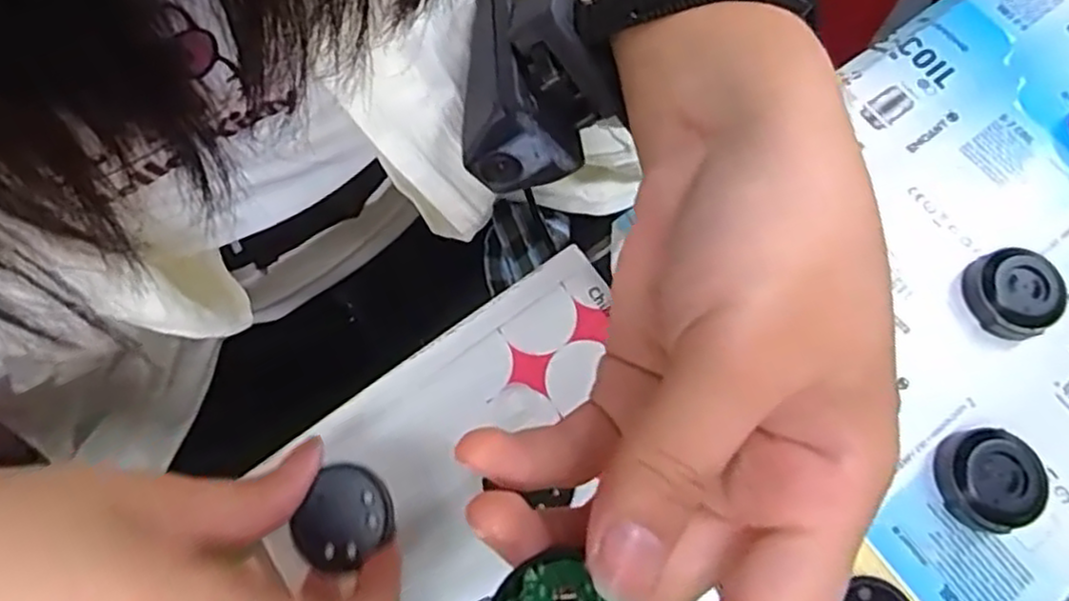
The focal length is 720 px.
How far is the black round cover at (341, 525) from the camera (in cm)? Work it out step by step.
Edge pixels: (341, 462), (341, 574)
Physical span ≈ 3.1 cm
Apparent span = 574 − 462 = 112 px
Distance = focal length × physical span / apparent span = 720 × 3.1 / 112 = 19.9 cm
